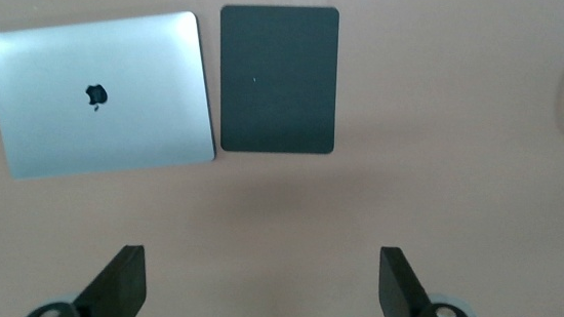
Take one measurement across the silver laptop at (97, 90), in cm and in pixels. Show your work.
True size ≈ 21.0 cm
Edges: (90, 23), (106, 170)
Size in pixels = √((106 − 90)² + (170 − 23)²) = 148 px
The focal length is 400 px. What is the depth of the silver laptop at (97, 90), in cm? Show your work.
Depth = focal length × true size / size in pixels = 400 × 21.0 / 148 = 56.8 cm
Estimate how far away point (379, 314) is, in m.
0.62
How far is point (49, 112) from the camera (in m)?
0.56
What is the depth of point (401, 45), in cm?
55.0
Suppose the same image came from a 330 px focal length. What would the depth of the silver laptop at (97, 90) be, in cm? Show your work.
Depth = focal length × true size / size in pixels = 330 × 21.0 / 148 = 46.8 cm
